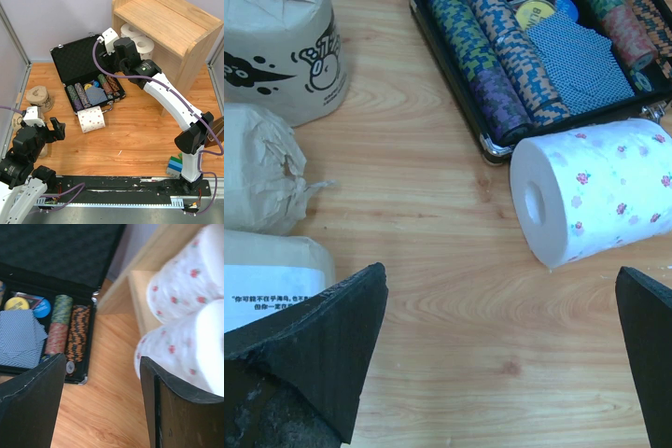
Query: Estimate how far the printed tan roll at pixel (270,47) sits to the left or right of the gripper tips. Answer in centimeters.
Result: left: 16.5 centimetres
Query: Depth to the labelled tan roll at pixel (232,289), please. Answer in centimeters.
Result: 22.0 centimetres
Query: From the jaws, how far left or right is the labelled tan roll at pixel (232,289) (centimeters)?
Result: left: 14.9 centimetres
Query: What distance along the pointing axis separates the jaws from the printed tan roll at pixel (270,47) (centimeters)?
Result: 19.6 centimetres
